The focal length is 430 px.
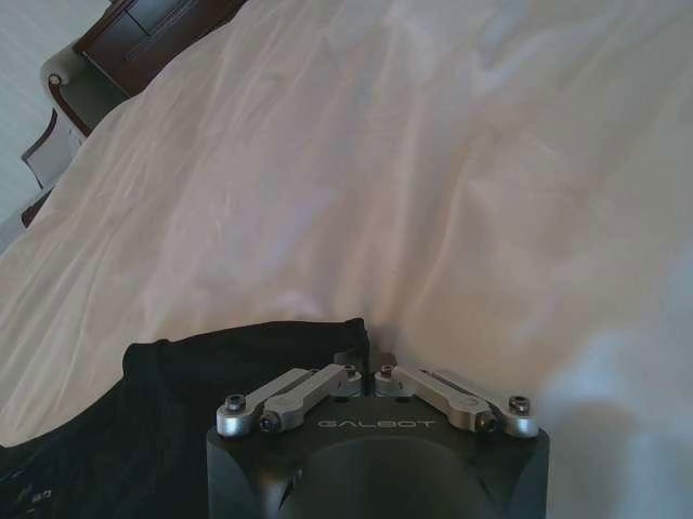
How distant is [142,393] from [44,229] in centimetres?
73.7

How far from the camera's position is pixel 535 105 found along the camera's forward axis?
9.05 inches

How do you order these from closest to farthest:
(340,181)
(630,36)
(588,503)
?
(588,503)
(630,36)
(340,181)

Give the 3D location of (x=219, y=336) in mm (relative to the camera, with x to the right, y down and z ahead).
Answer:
(-74, 44, 257)

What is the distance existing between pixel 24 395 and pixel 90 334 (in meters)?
0.088

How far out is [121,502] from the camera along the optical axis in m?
0.224

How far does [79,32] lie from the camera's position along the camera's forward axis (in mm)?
2797

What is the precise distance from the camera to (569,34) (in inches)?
9.78

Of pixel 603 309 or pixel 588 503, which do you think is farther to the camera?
pixel 603 309

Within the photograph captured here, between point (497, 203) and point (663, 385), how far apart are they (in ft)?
0.355

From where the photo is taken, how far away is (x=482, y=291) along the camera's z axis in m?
0.185

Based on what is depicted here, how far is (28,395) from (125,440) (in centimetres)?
20.6

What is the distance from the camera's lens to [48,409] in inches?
13.37

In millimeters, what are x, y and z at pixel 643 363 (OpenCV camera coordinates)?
(92, 31, 128)

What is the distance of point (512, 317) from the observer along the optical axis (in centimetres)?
16.8

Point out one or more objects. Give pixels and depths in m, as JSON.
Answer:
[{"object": "black cloth", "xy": [218, 378], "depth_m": 0.238}]

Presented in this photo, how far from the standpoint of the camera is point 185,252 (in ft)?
1.201

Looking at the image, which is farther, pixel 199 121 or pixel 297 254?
pixel 199 121
